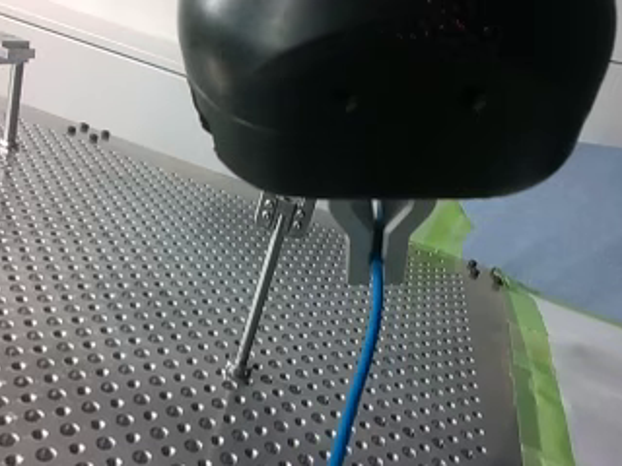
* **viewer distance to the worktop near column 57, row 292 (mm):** 417
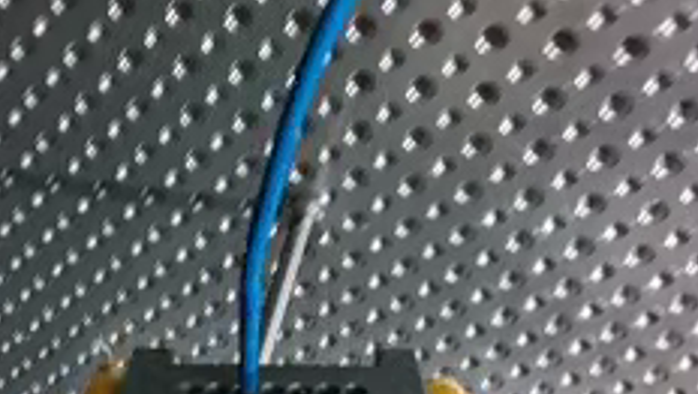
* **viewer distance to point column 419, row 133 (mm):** 318
